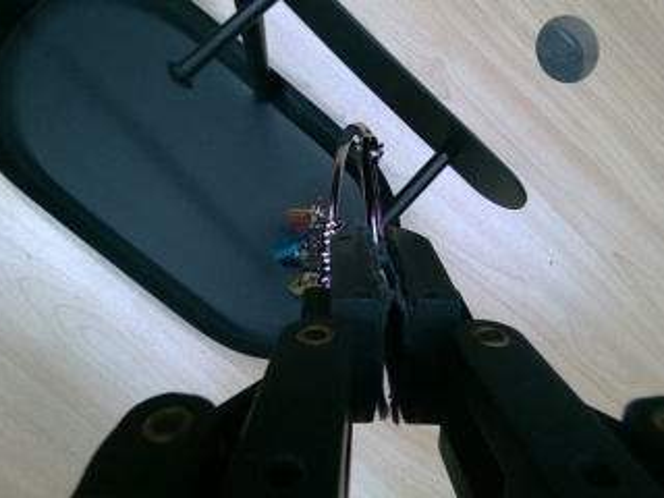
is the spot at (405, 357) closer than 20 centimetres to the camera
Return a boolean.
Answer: True
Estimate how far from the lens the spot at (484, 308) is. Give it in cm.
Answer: 32.8
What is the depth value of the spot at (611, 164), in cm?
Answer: 33.5
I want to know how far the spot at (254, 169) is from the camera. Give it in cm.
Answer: 30.7
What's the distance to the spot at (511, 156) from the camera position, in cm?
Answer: 32.8
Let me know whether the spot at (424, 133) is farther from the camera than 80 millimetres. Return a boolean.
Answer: True
